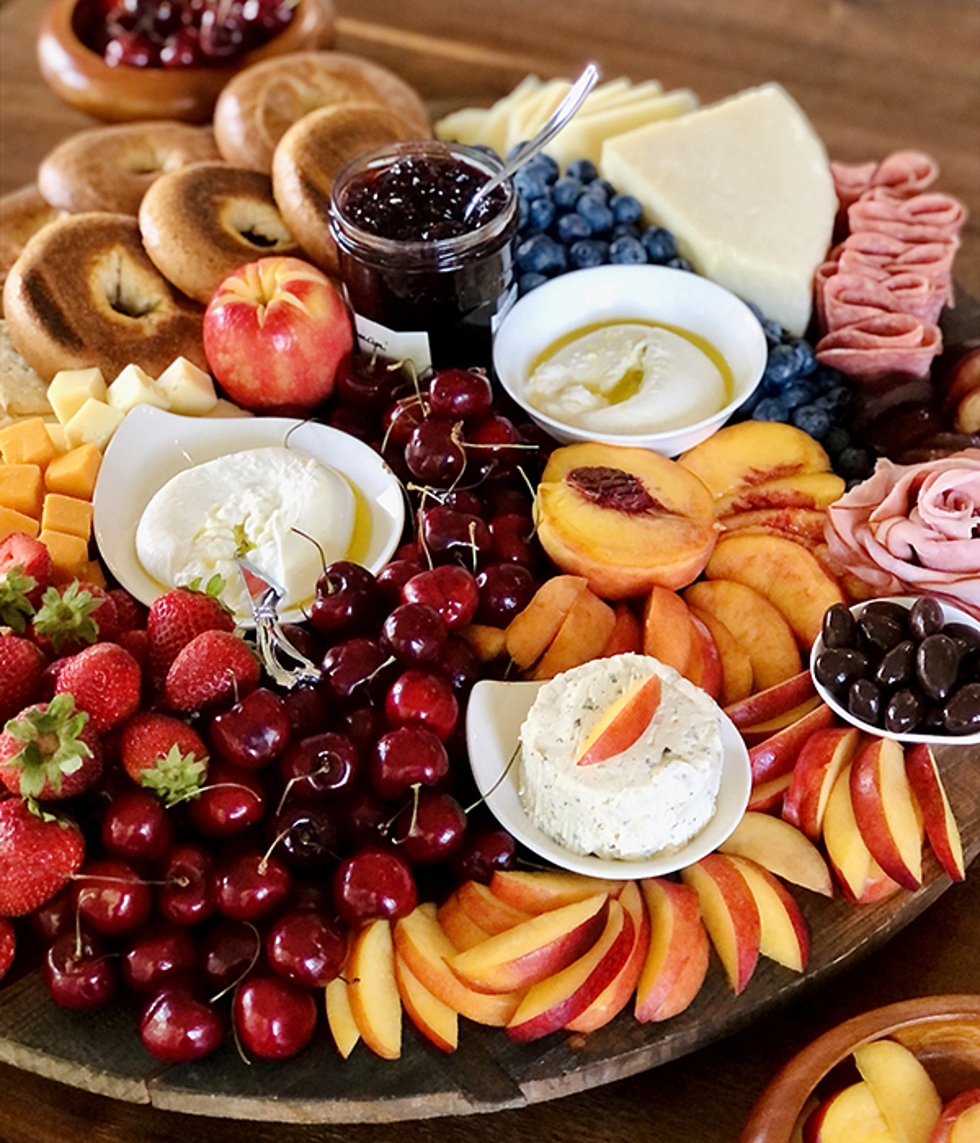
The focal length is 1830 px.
The span of the white cheese wedge near (739, 195) from edge to edge is 103 millimeters.
The longest visible dimension of the bagel near (299, 97) is 98 millimeters.
The glass jar of jam near (427, 245) lies at a distance from the white bowl of hummus near (621, 789) of about 264 millimeters.
